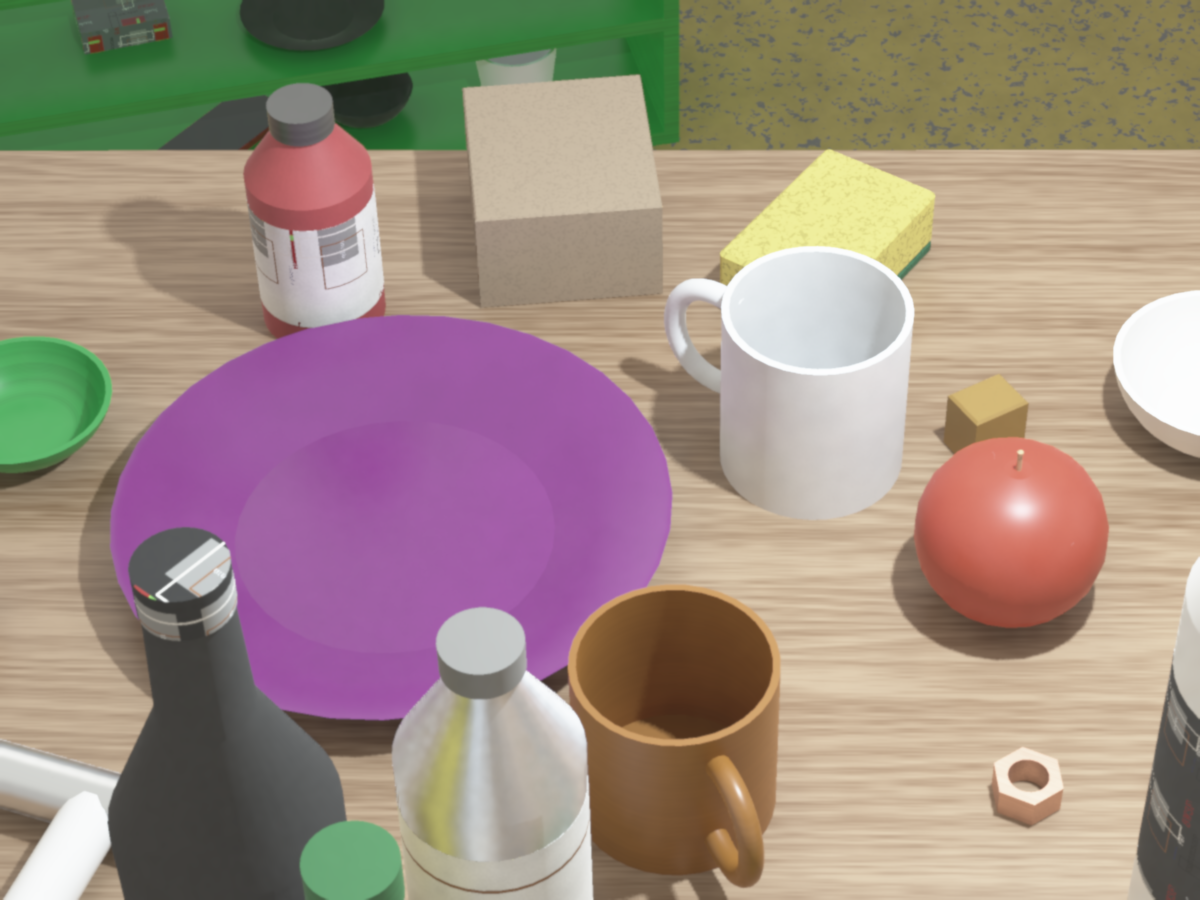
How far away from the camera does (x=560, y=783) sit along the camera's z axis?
95.1 centimetres

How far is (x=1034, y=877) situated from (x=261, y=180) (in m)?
0.471

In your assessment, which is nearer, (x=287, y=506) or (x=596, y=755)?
(x=596, y=755)

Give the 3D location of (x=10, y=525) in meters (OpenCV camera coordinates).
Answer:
(-0.265, 0.034, 1.238)

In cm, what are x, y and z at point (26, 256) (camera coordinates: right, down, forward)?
(-28.6, -9.6, 137.0)

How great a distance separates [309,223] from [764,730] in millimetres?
353

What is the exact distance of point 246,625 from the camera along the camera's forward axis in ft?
3.874

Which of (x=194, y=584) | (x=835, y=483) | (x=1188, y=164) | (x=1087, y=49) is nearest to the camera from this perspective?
(x=194, y=584)

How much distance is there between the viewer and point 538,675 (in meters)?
1.138

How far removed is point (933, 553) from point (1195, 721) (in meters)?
0.215

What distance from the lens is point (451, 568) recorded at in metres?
1.208

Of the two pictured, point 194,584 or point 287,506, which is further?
point 287,506

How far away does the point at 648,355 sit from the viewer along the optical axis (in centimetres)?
130.9

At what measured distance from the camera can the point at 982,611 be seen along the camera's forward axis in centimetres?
115.0

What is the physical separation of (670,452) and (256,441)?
190mm

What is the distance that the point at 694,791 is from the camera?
3.463 feet

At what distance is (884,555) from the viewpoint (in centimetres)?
121.3
